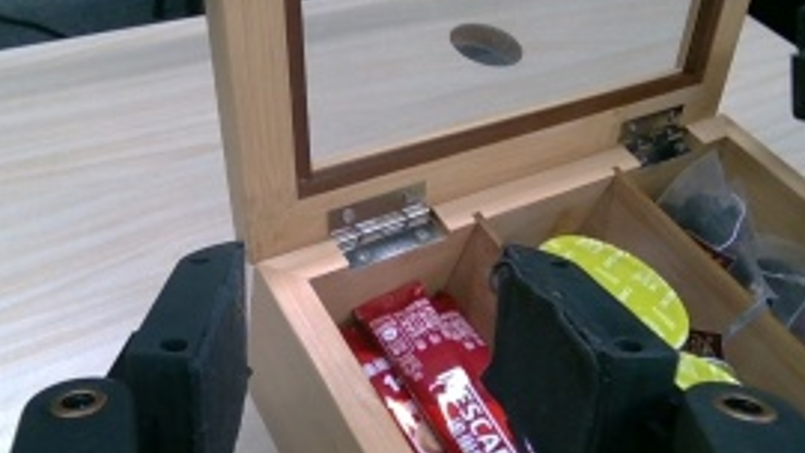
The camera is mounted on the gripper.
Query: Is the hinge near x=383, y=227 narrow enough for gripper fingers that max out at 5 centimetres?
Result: Yes.
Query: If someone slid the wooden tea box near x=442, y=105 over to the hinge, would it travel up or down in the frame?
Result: Down.
